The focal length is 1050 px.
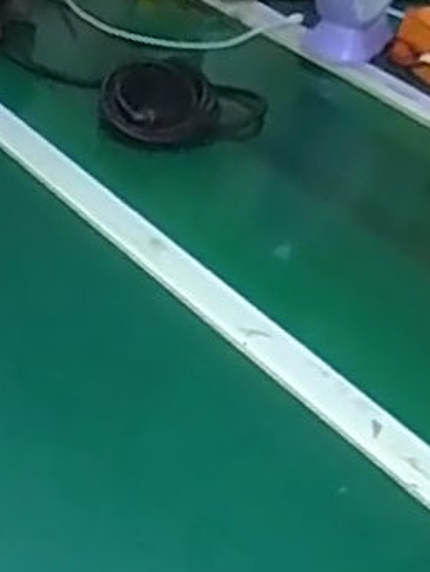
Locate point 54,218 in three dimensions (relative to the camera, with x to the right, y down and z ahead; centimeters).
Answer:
(-13.6, -5.7, 88.0)

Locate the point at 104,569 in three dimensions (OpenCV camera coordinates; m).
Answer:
(-0.062, 0.161, 0.582)

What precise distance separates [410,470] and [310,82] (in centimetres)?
65.9

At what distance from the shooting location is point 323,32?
122.1 cm

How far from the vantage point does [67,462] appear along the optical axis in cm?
63.8

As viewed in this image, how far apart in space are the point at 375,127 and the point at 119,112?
0.37 m

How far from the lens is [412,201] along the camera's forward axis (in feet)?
4.17

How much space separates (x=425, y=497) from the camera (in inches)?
26.65

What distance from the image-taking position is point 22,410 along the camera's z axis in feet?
2.19

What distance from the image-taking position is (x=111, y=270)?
815mm

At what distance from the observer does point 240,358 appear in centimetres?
74.5

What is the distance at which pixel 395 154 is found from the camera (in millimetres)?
1257

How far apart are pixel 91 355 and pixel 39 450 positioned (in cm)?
9.9

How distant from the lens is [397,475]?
686mm

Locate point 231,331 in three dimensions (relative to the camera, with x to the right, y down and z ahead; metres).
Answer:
(0.012, 0.034, 0.772)

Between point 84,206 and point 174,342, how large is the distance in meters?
0.21

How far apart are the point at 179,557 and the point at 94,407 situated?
0.423ft
